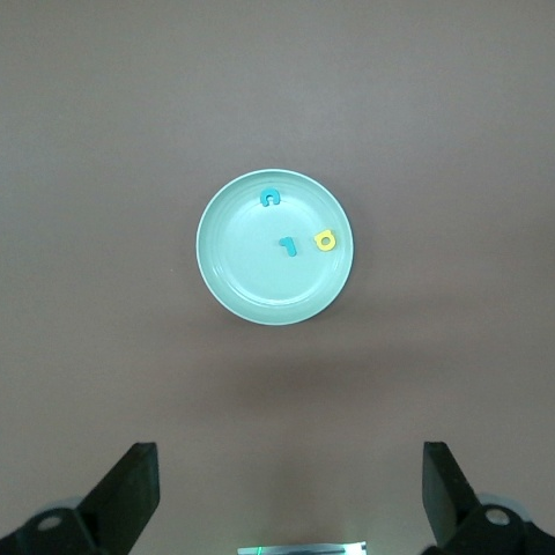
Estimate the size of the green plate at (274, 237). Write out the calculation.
True size ≈ 19.8 cm
Opposite edges: (197, 246), (353, 246)
Apparent size = 353 - 197 = 156 px
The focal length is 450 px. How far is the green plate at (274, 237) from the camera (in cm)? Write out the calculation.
Distance = focal length · true size / apparent size = 450 · 19.8 / 156 = 57.1 cm
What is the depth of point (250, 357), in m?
0.619
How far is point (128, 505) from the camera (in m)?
0.127
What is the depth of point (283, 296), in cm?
59.6
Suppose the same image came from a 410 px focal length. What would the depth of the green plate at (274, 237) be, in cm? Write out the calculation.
Distance = focal length · true size / apparent size = 410 · 19.8 / 156 = 52.0 cm
